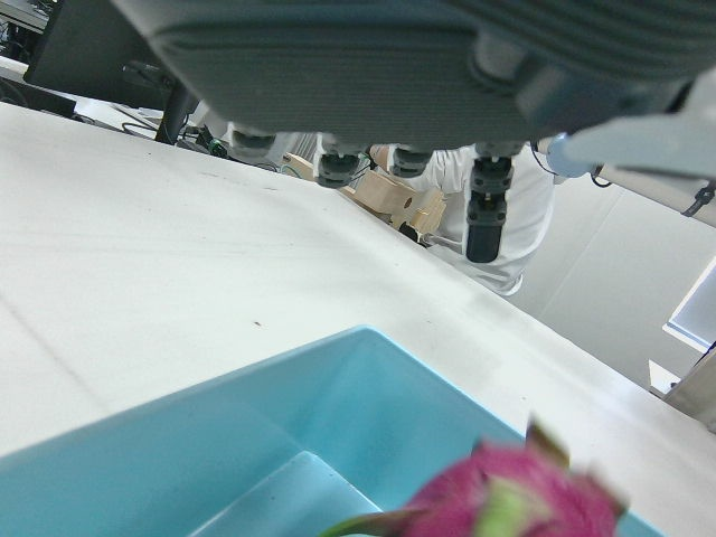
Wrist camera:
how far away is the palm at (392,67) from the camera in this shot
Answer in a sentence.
Its depth is about 3.3 inches.
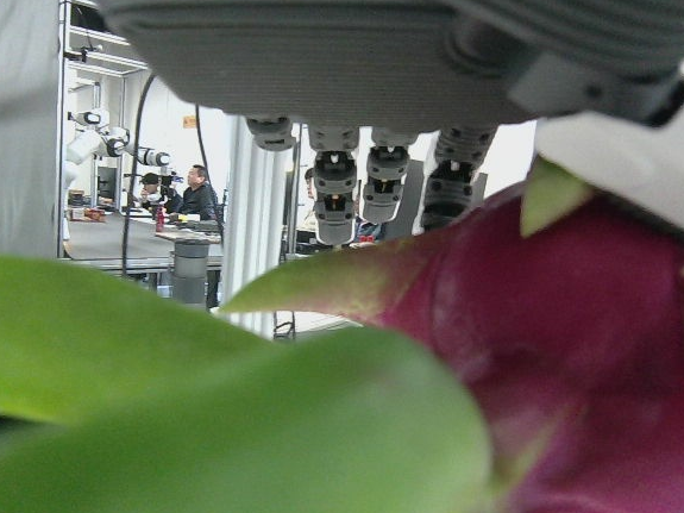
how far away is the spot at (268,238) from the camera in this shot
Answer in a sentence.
Its depth is about 24.7 inches.
